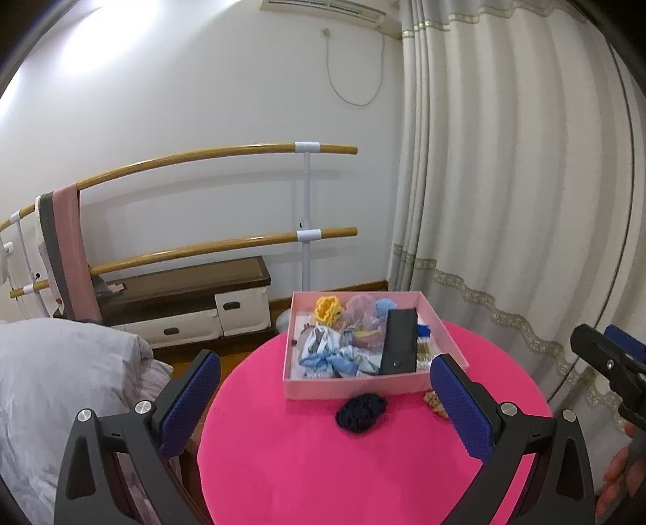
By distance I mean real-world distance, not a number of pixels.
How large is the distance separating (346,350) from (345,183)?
57.52 inches

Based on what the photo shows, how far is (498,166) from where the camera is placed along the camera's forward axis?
920 mm

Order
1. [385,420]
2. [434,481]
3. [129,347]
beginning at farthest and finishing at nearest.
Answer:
[129,347] → [385,420] → [434,481]

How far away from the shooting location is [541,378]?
85.8 cm

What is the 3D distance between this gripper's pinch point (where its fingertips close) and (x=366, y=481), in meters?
0.226

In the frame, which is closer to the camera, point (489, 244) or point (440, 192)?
point (489, 244)

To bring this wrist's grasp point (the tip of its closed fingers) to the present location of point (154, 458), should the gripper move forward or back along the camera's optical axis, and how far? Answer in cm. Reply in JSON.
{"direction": "back", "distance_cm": 8.7}

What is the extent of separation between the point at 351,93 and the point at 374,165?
53.2 cm

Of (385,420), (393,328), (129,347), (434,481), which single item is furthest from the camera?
(129,347)

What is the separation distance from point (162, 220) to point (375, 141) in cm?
144.1

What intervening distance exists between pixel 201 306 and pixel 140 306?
1.206ft

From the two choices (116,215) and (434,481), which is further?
(116,215)

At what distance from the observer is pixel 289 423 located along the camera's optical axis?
0.308 metres

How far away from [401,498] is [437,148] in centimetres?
156.2

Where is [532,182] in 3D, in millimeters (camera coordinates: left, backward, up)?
(-866, -784, 421)

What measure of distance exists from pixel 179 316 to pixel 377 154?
160.2cm

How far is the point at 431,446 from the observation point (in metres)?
0.269

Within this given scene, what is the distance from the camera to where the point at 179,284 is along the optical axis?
1.275 m

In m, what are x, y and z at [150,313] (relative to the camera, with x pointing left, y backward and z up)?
(0.991, -1.188, -0.176)

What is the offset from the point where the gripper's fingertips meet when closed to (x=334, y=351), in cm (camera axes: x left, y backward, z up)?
(-0.8, -22.4, -6.3)

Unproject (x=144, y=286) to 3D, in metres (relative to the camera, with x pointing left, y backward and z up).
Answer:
(1.076, -1.236, -0.029)

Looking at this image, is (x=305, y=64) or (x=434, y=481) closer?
(x=434, y=481)

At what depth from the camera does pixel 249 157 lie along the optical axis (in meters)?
1.307

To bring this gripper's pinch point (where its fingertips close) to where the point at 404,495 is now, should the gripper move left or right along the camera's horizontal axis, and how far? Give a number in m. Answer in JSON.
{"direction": "right", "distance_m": 0.086}

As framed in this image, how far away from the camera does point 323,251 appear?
1801 mm

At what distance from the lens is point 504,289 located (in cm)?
105.7

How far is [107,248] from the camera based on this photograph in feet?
3.823
